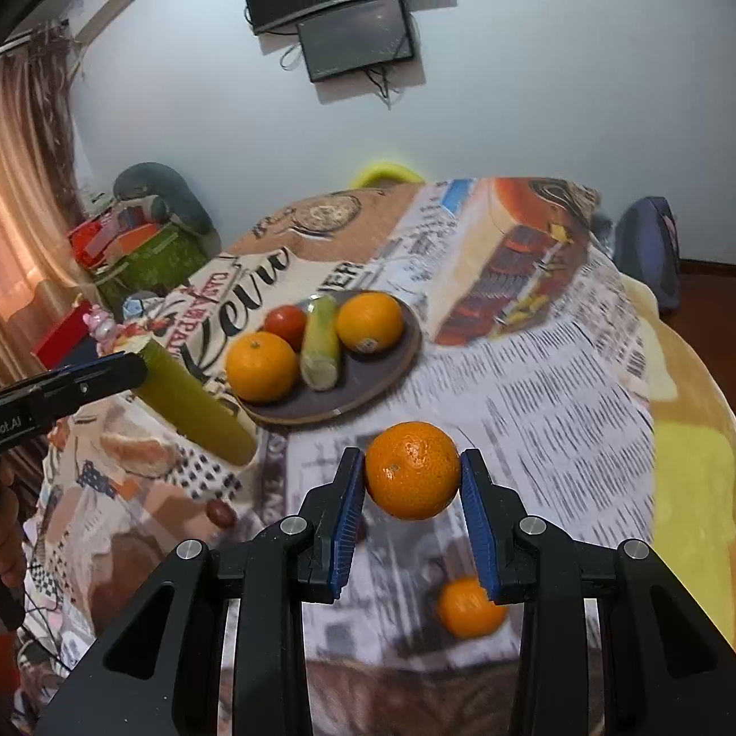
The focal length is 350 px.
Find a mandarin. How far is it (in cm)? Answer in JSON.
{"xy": [412, 469], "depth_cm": 10.5}
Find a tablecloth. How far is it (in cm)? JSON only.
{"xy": [533, 384], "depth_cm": 27.5}
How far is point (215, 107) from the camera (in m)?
1.001
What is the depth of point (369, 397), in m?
0.278
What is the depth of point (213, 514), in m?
0.218
